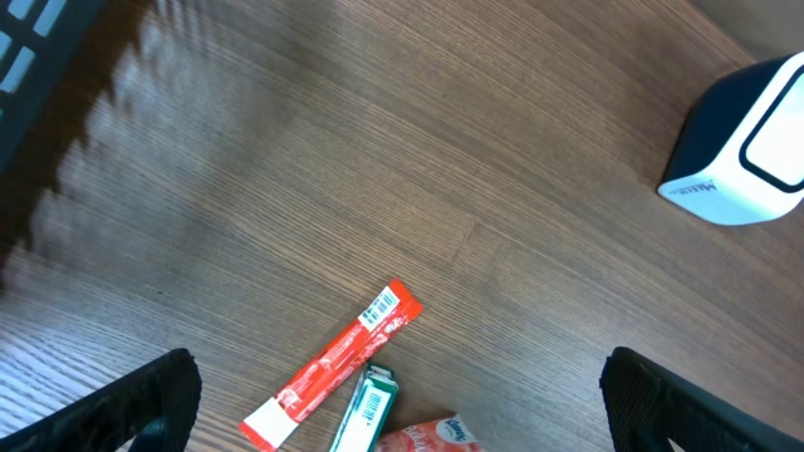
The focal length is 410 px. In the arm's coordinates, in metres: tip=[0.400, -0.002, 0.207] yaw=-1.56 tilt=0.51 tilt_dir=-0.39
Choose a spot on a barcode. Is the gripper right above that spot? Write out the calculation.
Barcode: at (386, 300)
Where the gripper would land: (339, 274)
Offset right in the picture ≈ 0.036 m
Offset up in the picture ≈ -0.019 m
Picture right, in the arm's axes = (cos(yaw), sin(yaw)) = (cos(-1.56), sin(-1.56)) = (0.011, -1.000)
Picture up, in the arm's axes = (-sin(yaw), cos(yaw)) = (1.000, 0.011)
Move = offset right × picture right + offset up × picture up = 0.036 × (0.011, -1.000) + (-0.019) × (1.000, 0.011) = (-0.019, -0.036) m
New position = tip + move = (0.400, -0.002) + (-0.019, -0.036) = (0.381, -0.038) m
Distance to move = √((-0.019)² + (-0.036)²) = 0.041 m
Lined up (within 0.02 m)? 0.041 ≥ 0.02, so no
